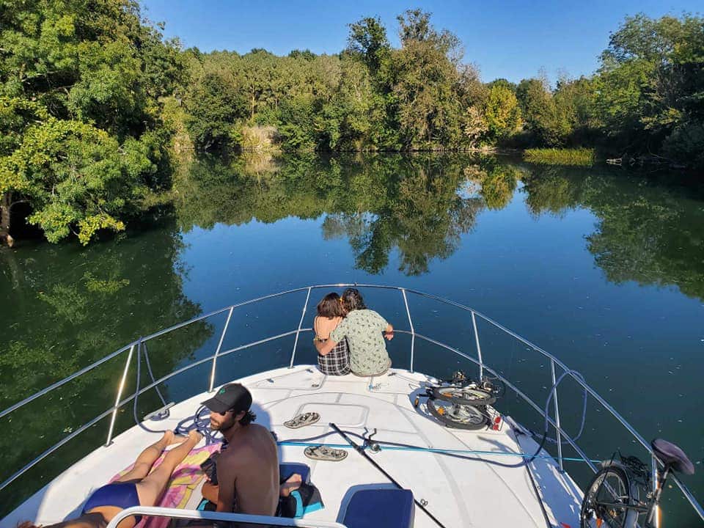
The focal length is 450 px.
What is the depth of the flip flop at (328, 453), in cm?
371.1
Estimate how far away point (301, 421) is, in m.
4.223
